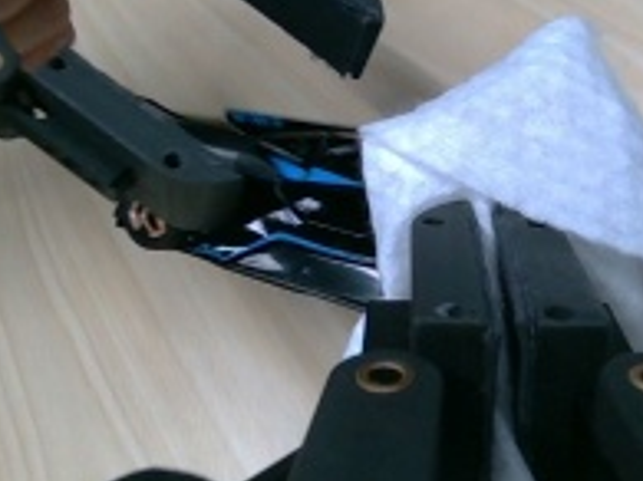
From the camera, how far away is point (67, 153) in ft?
0.460

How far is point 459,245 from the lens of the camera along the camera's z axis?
9.0 centimetres

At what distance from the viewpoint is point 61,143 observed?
14.0 centimetres

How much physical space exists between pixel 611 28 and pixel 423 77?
0.062 m

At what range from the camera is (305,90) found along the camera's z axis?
0.258m

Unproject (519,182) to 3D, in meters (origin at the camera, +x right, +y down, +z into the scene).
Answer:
(0.032, -0.009, 0.113)

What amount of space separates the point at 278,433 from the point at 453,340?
120 mm

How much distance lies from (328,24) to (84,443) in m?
0.134

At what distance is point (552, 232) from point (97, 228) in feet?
0.651

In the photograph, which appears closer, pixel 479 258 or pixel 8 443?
pixel 479 258

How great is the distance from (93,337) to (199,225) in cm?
10.9

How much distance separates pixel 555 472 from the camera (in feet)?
0.249

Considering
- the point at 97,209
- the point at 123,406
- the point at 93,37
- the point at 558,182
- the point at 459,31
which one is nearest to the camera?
the point at 558,182

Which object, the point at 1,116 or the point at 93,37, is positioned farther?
the point at 93,37

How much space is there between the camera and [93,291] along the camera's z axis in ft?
0.801

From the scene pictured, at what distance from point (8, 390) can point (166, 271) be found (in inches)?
2.33

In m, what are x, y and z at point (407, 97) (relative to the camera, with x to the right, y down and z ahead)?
(0.029, -0.047, 0.233)

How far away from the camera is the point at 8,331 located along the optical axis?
0.251m

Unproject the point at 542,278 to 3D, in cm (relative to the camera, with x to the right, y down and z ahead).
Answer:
(2.6, 0.4, 8.2)

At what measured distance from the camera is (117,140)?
0.131 m

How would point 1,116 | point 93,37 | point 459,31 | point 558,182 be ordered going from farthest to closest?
point 93,37 > point 459,31 > point 1,116 > point 558,182

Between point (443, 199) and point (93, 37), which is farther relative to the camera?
point (93, 37)

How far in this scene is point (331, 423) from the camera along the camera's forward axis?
0.063 m
